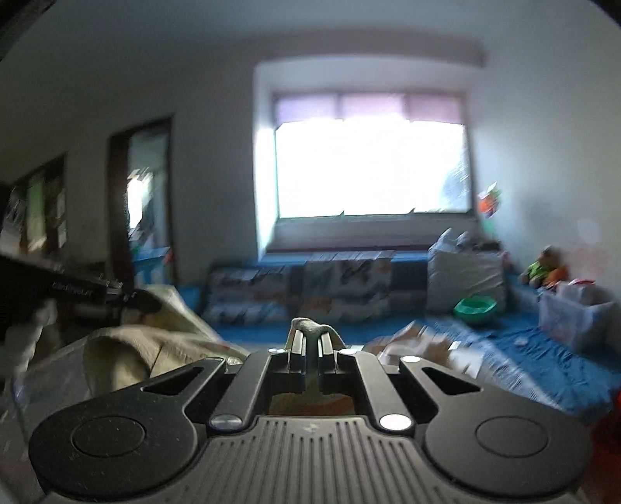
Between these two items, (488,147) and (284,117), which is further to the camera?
(284,117)

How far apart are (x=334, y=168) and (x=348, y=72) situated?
3.374 ft

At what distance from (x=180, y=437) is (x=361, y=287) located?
1.938 metres

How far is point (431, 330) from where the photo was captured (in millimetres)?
1562

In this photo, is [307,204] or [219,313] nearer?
[219,313]

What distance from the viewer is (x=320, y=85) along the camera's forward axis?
2556 millimetres

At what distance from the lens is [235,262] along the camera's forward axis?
225.9 cm

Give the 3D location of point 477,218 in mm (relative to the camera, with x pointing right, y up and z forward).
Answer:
(1699, 521, 2577)

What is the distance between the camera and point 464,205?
271.8 cm

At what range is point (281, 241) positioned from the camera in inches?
109.14

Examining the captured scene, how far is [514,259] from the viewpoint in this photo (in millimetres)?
1915

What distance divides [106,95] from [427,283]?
12.207 ft

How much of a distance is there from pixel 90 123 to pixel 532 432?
376.8 cm

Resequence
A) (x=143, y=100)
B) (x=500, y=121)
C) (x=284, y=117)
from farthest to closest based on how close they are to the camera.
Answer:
(x=284, y=117) > (x=143, y=100) > (x=500, y=121)

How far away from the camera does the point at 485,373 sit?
53.1 centimetres

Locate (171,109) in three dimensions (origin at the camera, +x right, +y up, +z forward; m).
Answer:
(-1.293, 1.470, 2.130)

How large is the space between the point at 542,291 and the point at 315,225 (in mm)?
2050

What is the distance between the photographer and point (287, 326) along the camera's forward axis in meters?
1.831

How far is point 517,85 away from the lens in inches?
56.03

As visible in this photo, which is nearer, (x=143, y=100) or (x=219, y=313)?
(x=219, y=313)

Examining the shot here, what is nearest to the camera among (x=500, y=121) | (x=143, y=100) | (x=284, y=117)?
(x=500, y=121)

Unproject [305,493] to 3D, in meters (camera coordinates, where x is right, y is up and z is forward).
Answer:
(-0.001, -0.037, 0.037)

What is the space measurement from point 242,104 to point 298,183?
3.438 ft
